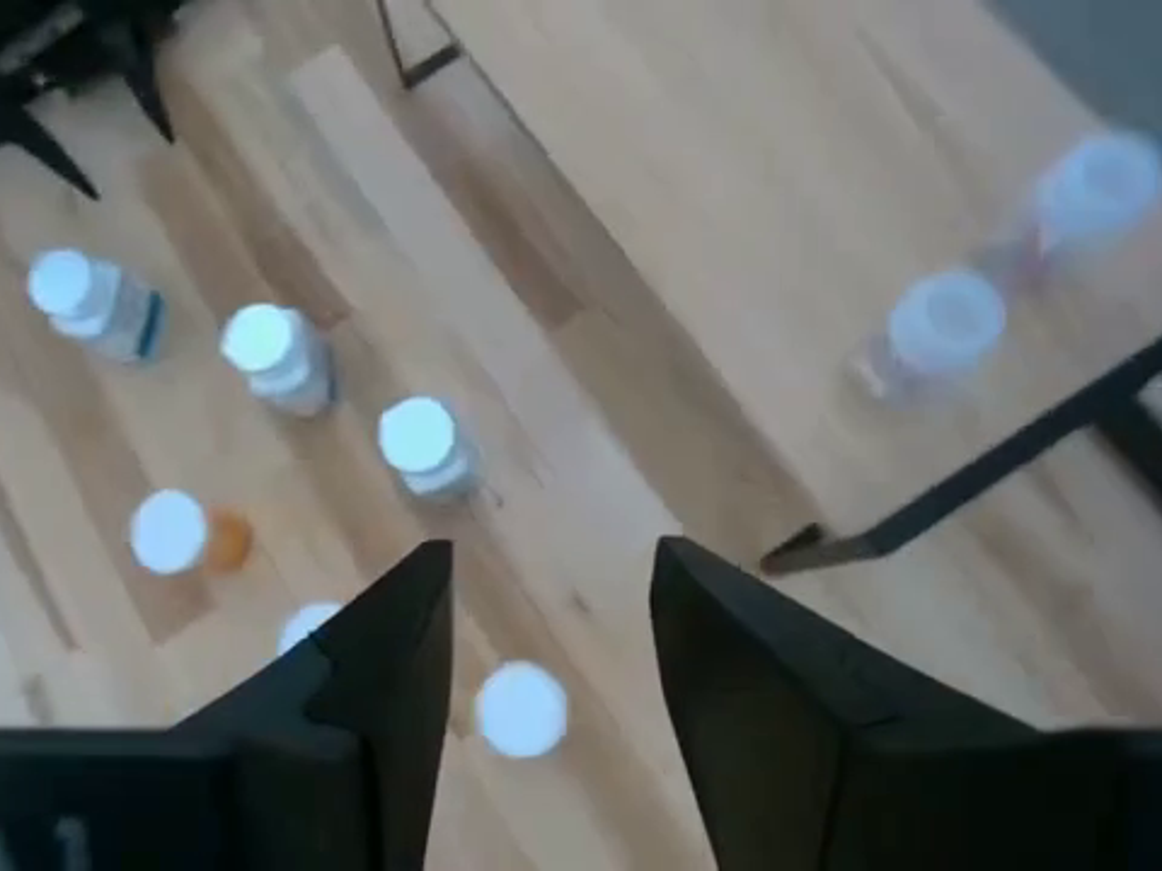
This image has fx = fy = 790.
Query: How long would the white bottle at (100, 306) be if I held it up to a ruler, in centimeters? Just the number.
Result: 8.6
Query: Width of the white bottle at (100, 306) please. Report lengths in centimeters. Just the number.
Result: 5.0
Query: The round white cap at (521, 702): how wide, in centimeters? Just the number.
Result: 4.3
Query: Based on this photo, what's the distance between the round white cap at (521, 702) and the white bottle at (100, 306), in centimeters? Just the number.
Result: 32.9
